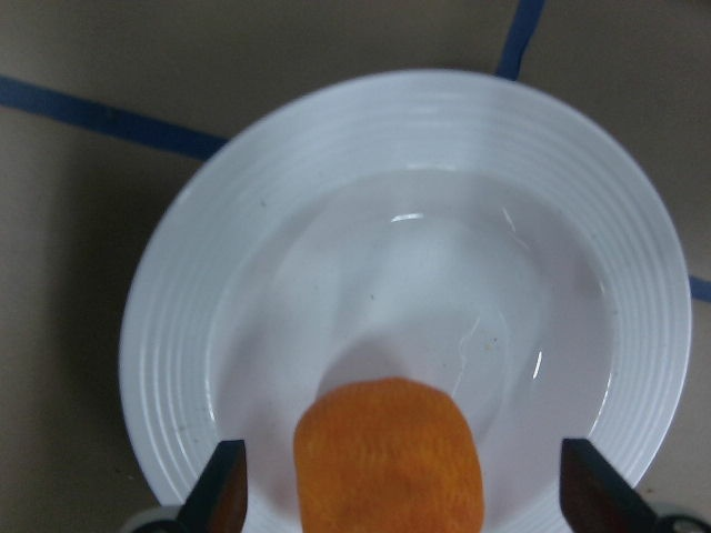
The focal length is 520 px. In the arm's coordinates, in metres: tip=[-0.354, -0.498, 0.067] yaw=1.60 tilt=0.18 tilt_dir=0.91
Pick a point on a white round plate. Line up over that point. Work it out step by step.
White round plate: pixel (440, 228)
Where the gripper would land: (385, 417)
Gap right in the image ≈ 0.029 m
Gap up in the image ≈ 0.061 m
Image right, in the arm's axes = (cos(yaw), sin(yaw)) = (cos(1.60), sin(1.60)) = (-0.029, 1.000)
Image up, in the arm's axes = (-sin(yaw), cos(yaw)) = (-1.000, -0.029)
Move = gap right * image right + gap up * image up = 0.029 * (-0.029, 1.000) + 0.061 * (-1.000, -0.029) = (-0.062, 0.027) m
Goal = tip + move = (-0.354, -0.498) + (-0.062, 0.027) = (-0.416, -0.471) m
Distance to move = sqrt((-0.062)^2 + 0.027^2) = 0.068 m
Lined up already (within 0.02 m)? 0.068 >= 0.02, so no
